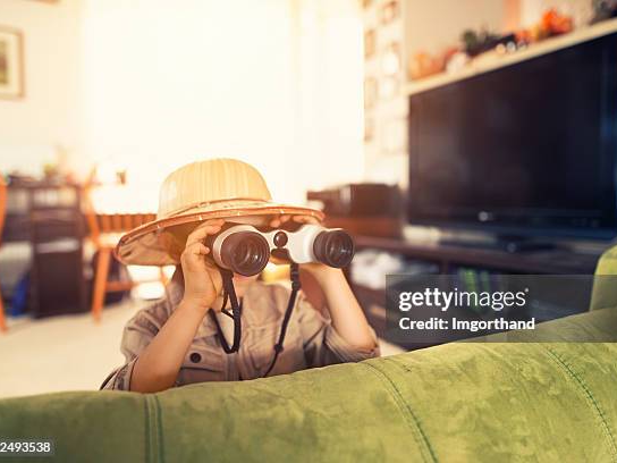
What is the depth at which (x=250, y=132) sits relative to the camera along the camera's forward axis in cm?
444

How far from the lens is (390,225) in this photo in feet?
10.3

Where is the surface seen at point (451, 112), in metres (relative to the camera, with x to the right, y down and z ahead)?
(0.68, -0.56, 2.43)

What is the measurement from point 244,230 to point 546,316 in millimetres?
483

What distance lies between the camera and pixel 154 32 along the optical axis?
13.5 feet

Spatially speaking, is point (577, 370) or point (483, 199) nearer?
point (577, 370)

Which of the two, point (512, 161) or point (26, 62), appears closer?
point (512, 161)

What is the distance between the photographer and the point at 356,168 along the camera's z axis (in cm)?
386

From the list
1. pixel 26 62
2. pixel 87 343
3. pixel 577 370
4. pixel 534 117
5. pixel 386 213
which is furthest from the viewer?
pixel 26 62

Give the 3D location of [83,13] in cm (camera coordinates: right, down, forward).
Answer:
(-172, -167, 400)

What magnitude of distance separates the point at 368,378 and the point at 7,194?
149 inches

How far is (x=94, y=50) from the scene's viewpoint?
4006mm

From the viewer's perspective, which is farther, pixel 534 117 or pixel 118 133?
pixel 118 133

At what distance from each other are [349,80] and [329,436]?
12.4ft

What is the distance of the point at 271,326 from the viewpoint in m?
0.89

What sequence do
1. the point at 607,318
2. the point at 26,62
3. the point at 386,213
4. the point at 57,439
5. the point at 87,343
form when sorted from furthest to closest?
the point at 26,62 → the point at 386,213 → the point at 87,343 → the point at 607,318 → the point at 57,439

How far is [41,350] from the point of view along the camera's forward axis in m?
2.55

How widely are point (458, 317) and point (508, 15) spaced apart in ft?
8.79

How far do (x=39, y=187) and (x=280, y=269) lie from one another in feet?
5.43

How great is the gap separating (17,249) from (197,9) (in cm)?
230

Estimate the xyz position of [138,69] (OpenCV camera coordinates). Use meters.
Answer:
(-1.32, -1.26, 4.08)

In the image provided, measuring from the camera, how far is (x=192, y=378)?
757mm

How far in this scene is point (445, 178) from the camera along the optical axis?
251 cm
